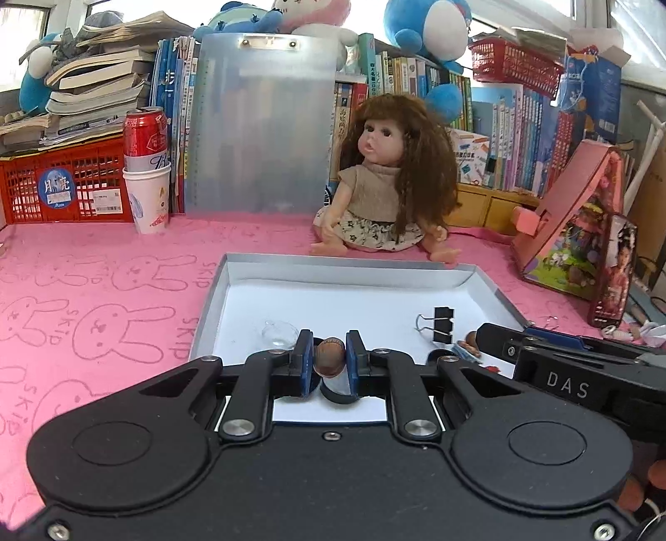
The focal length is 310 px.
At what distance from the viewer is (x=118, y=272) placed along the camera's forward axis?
0.312 meters

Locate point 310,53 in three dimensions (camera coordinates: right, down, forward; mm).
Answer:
(-33, -334, 414)

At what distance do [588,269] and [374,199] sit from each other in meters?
0.371

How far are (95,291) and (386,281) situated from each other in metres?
0.337

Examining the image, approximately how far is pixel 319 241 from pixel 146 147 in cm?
28.0

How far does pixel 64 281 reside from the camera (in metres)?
0.275

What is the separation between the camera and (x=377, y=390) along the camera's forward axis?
0.319ft

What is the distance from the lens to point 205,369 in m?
0.085

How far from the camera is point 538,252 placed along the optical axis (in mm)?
392

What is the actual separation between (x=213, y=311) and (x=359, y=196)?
0.874ft

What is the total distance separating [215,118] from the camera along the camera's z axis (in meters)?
0.432

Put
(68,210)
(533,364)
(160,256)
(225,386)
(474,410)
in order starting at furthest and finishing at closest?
1. (68,210)
2. (160,256)
3. (533,364)
4. (225,386)
5. (474,410)

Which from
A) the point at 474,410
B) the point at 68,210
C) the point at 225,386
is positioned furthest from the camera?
the point at 68,210

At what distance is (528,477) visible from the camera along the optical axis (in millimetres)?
38

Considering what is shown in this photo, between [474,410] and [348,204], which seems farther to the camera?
[348,204]

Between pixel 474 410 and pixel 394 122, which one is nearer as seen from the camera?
pixel 474 410

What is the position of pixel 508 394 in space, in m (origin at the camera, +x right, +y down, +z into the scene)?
(0.050, 0.038, 0.072)

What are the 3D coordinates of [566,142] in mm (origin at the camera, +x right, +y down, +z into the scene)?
(547, -280, 531)

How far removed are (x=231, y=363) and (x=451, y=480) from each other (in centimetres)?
21.5

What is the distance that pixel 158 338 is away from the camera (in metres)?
0.239

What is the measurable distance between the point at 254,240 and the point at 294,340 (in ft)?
0.701

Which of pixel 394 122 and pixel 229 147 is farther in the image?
pixel 229 147

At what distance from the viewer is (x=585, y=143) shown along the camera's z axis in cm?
35.6
